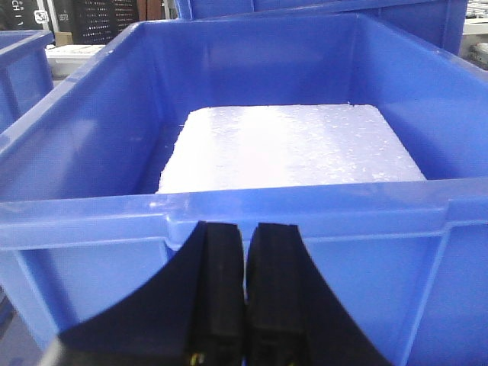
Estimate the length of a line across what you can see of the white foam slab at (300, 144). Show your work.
Actual size ≈ 23.7 cm
Edges: (173, 151), (399, 140)
Size in pixels = sqrt((399 - 173)^2 + (151 - 140)^2) = 226 px
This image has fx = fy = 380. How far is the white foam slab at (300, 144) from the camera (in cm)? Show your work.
Depth = focal length * actual size / size in pixels = 380 * 23.7 / 226 = 39.8 cm
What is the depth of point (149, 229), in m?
0.154
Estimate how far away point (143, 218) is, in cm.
15.2
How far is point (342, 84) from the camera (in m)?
0.595
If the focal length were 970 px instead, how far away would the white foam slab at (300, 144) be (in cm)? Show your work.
Depth = focal length * actual size / size in pixels = 970 * 23.7 / 226 = 101.7 cm
